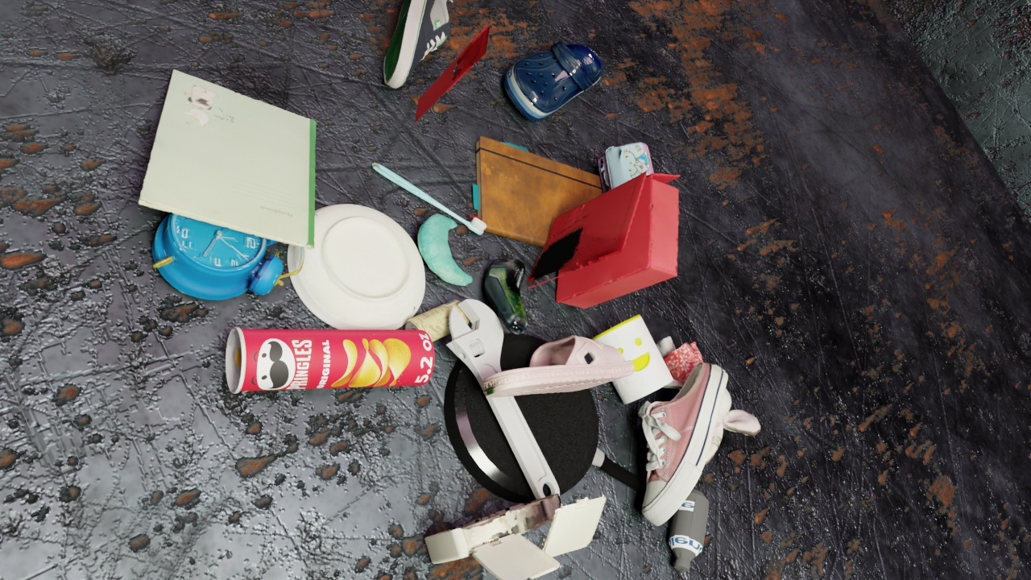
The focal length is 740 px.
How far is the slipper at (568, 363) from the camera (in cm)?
93.1
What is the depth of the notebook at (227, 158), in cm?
86.4
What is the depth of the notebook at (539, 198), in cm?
115.3
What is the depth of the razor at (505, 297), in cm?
98.7
